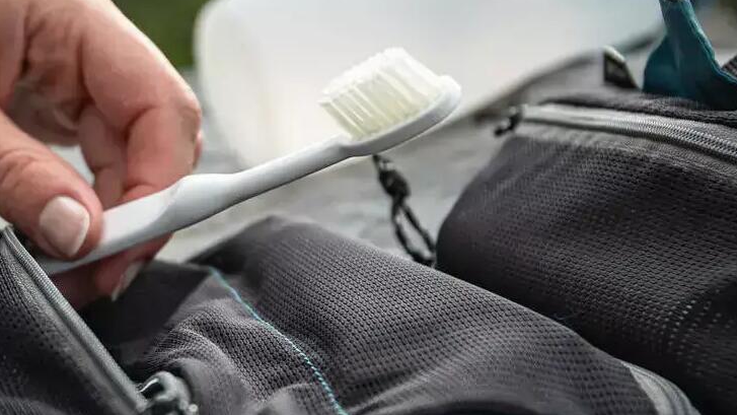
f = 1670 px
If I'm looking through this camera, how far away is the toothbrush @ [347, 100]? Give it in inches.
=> 17.7 in
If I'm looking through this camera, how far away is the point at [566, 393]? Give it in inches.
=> 14.0 in
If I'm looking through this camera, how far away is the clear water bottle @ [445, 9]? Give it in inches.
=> 28.4 in
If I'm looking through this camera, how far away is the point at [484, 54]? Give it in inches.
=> 28.2 in
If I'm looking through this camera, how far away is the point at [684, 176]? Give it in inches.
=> 15.4 in
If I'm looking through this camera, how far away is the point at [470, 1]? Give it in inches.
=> 28.4 in
